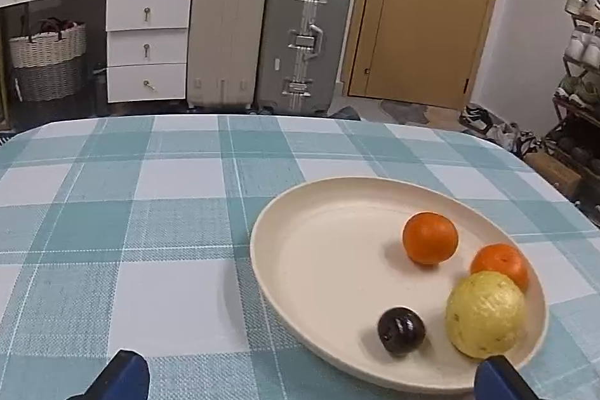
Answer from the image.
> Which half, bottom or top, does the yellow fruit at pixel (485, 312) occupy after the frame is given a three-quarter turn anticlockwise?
bottom
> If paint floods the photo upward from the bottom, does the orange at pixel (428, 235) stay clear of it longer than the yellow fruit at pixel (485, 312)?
yes
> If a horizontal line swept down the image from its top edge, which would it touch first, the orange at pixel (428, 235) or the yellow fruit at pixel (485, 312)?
the orange
